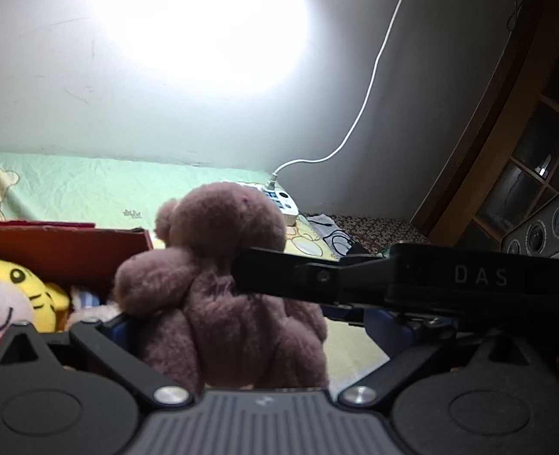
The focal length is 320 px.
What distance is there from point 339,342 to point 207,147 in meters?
0.513

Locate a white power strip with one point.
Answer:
[279,203]

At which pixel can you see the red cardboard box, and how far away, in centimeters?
(42, 238), 22.7 centimeters

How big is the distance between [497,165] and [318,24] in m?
1.098

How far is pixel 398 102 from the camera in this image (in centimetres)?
92.9

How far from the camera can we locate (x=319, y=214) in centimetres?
107.1

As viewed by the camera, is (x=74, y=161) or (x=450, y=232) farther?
(x=450, y=232)

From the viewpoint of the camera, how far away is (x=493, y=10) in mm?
828

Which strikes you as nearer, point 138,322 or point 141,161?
point 138,322

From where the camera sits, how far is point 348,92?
0.814m

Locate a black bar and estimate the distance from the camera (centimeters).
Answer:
(409, 281), 8.5 centimeters

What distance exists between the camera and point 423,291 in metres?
0.084

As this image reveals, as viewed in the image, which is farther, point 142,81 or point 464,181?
point 464,181

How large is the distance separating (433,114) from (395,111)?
0.753ft

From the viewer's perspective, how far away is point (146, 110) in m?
0.586

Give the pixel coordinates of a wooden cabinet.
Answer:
(538,130)

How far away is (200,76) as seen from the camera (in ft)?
1.967

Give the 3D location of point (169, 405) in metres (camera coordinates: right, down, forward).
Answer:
(-0.023, 0.037, 0.057)

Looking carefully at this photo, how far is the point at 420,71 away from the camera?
0.881 metres

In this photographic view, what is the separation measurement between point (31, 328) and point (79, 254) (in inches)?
8.33

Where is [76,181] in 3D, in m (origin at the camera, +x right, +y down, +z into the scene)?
(-0.364, -0.081, 0.491)

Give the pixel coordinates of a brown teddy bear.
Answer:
(223,303)
